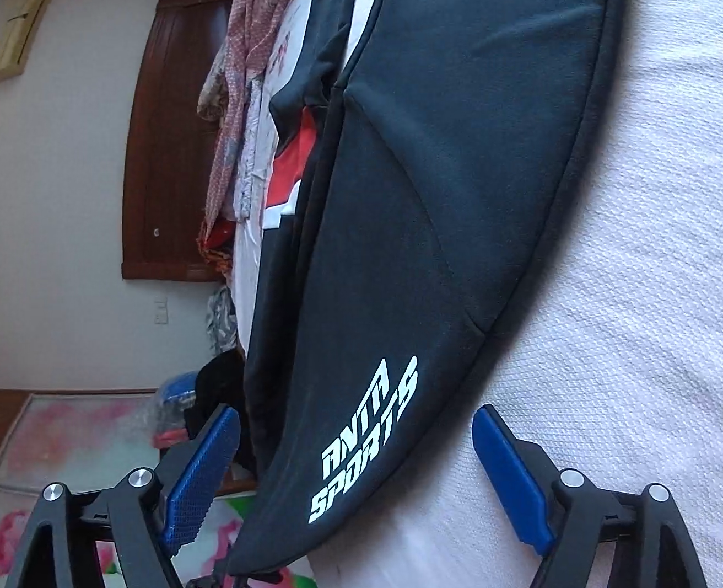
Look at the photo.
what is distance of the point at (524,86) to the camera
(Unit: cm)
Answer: 8.6cm
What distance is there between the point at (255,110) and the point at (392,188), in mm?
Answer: 856mm
